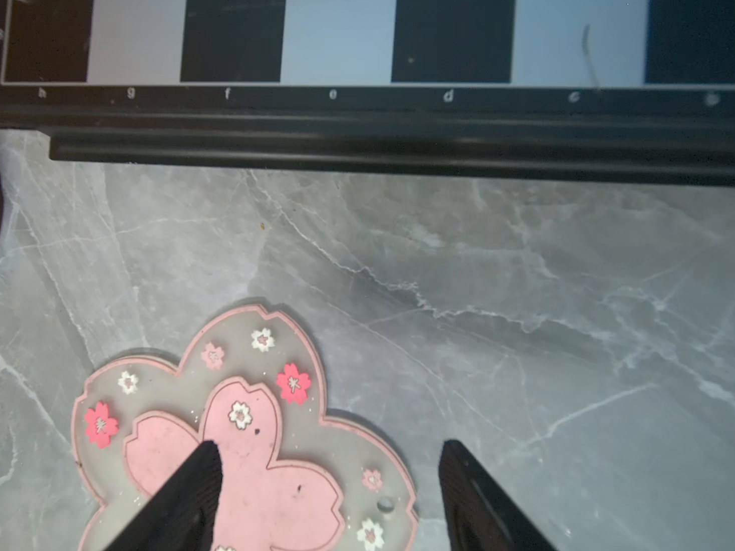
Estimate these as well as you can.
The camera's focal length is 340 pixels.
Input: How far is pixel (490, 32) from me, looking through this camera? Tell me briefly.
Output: It's 10.6 centimeters away.
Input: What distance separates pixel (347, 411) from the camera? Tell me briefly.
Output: I'd say 14.2 centimeters.
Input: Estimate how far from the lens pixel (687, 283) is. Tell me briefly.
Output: That's 14.1 centimeters.
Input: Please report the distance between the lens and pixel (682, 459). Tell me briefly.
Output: About 14.0 centimeters.
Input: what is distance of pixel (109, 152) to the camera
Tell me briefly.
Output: Approximately 14.2 centimeters.
